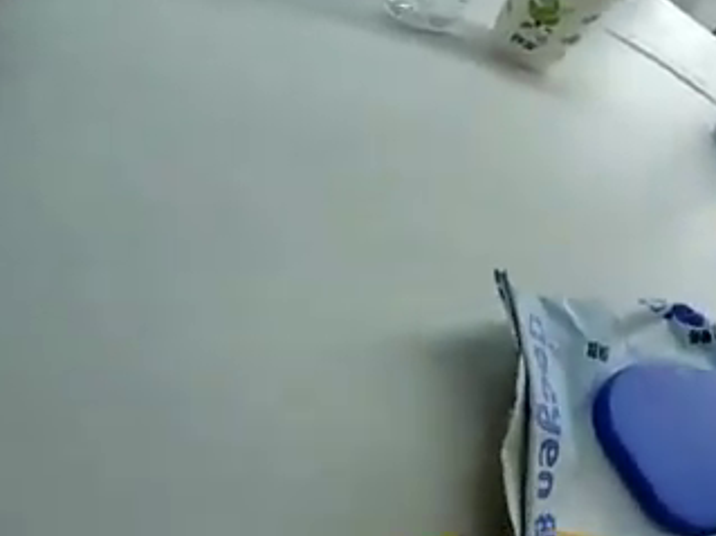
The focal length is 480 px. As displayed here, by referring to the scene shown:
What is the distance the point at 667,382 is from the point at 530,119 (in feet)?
0.537

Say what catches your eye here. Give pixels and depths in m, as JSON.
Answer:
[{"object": "table", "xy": [135, 290], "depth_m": 0.138}, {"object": "blue-pad packet", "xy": [667, 442], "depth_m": 0.133}]

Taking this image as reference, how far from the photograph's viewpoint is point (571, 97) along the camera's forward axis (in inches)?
11.07

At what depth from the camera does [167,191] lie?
16.0 centimetres

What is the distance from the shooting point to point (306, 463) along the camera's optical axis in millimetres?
122

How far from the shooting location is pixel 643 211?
0.759 feet

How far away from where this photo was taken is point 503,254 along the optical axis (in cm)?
18.2

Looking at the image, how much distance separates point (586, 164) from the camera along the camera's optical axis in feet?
0.783

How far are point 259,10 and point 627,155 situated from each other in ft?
0.798

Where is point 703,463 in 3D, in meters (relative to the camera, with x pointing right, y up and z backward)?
(0.125, -0.072, -0.130)

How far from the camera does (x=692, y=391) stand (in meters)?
0.148

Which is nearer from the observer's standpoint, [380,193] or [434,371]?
[434,371]

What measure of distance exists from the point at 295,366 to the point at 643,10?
30.51 inches

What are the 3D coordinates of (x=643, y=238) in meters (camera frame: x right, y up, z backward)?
(0.148, 0.019, -0.218)

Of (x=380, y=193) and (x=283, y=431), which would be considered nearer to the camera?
(x=283, y=431)

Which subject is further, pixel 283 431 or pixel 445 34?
pixel 445 34

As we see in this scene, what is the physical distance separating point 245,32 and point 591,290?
21.5 centimetres

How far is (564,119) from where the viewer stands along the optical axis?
0.259m
